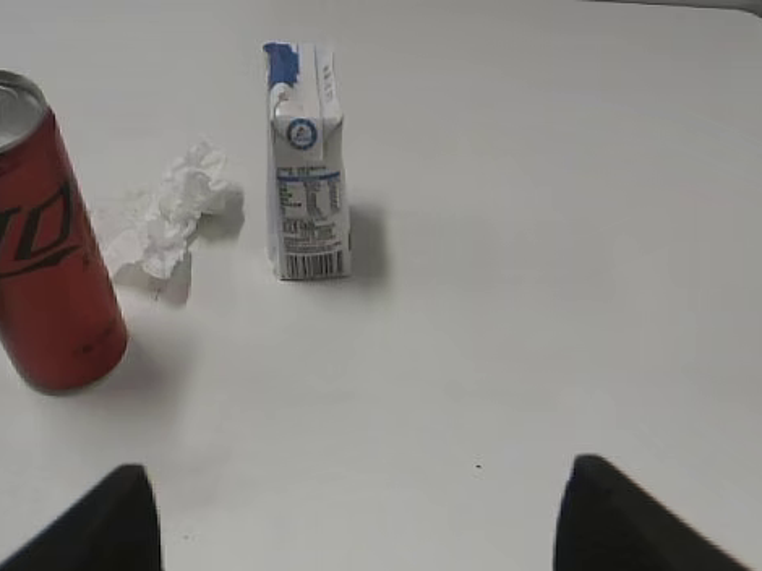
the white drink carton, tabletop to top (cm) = 10.1
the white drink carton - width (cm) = 3.4
